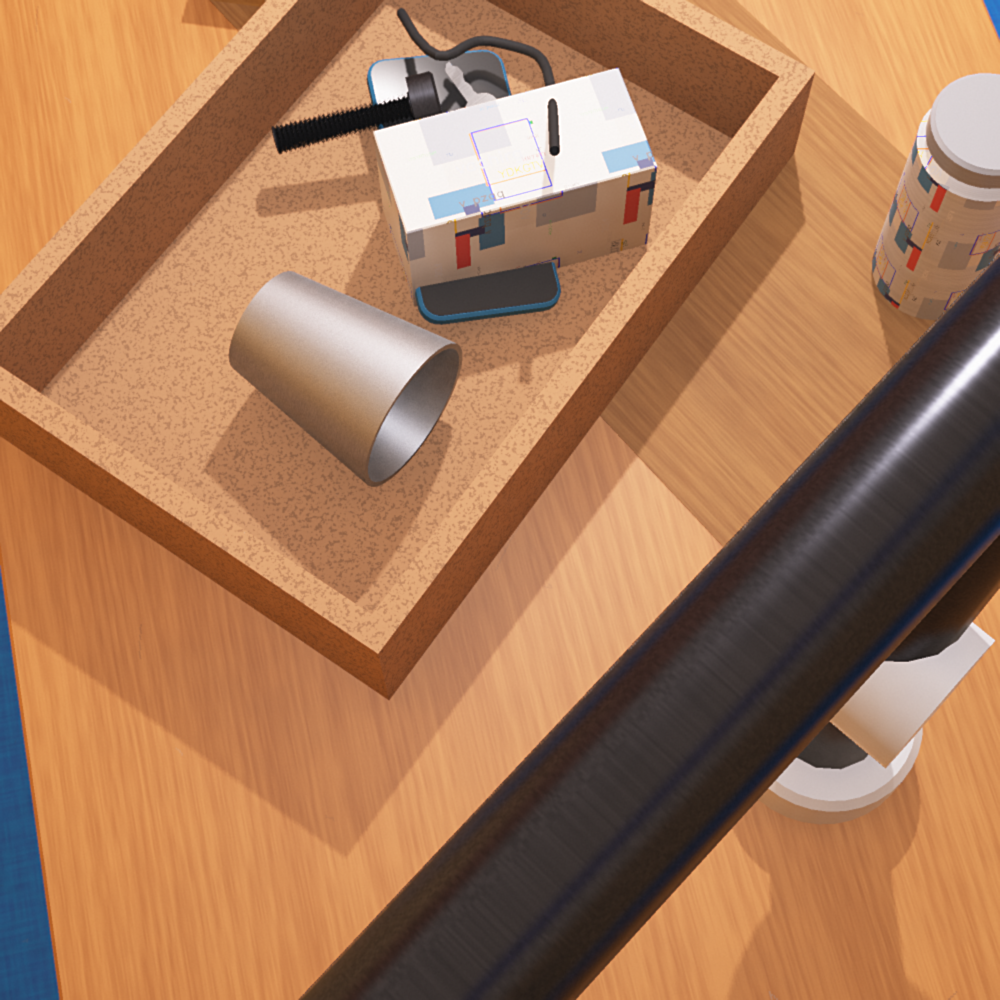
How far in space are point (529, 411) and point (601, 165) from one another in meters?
0.139

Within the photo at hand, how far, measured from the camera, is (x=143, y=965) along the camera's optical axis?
0.821 m

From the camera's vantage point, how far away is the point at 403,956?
1.457 ft

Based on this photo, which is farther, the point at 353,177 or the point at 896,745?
the point at 353,177

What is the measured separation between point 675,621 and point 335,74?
0.618 metres

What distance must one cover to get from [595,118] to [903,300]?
0.614 ft

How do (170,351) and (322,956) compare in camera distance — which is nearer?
(322,956)

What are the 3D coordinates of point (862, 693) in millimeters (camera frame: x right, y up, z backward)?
(143, -76, -702)

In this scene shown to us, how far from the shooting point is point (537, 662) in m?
0.875

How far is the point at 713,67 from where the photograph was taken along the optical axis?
0.943 meters

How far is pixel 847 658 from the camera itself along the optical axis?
46.1 centimetres

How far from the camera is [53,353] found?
91.9 cm

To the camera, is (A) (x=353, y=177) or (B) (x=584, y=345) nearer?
(B) (x=584, y=345)

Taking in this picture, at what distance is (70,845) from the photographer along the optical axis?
0.843 metres

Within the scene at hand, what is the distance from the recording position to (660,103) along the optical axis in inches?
39.19

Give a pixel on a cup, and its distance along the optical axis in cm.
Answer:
(346, 372), 84.8 cm

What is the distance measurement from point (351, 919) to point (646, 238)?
38.7 centimetres

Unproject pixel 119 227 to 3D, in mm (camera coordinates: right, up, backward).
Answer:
(-193, 138, -906)
